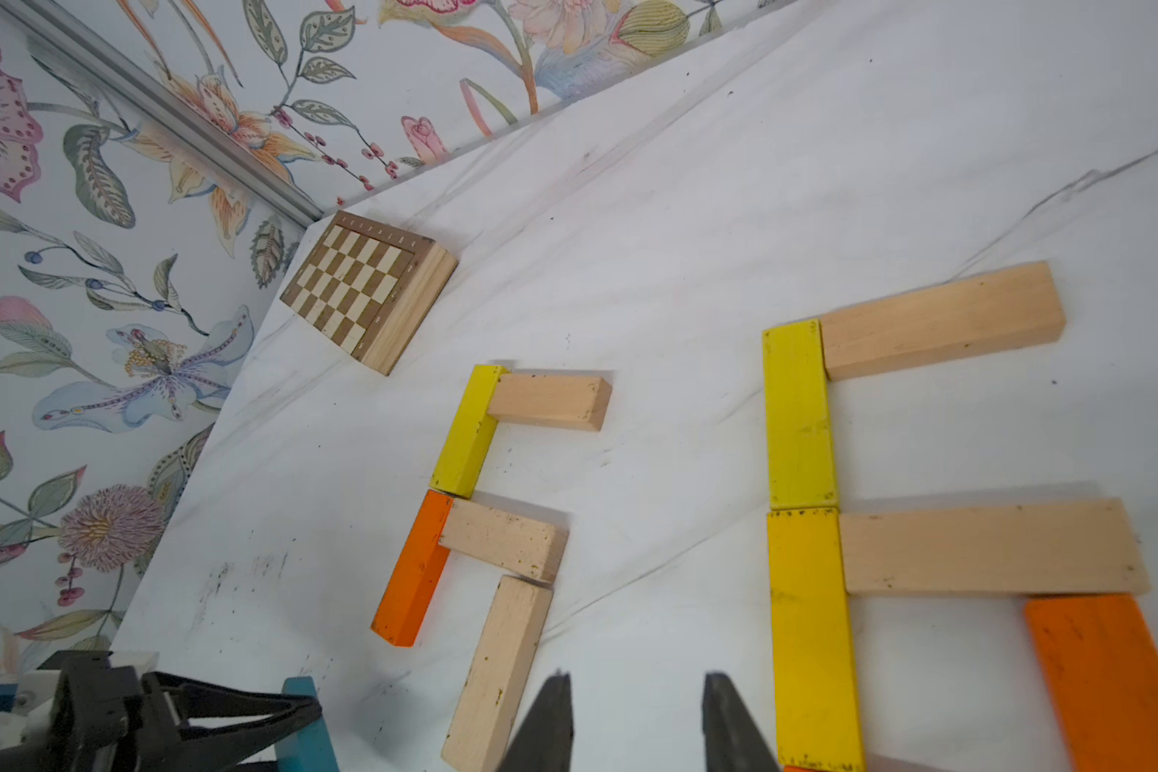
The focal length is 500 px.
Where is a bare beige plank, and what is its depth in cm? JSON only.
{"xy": [478, 736], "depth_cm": 25.0}
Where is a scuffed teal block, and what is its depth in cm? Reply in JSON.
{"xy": [305, 758], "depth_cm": 24.7}
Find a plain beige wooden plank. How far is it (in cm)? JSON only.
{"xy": [1024, 548], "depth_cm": 17.5}
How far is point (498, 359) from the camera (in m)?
0.383
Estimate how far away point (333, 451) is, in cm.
44.6
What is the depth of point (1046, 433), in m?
0.196
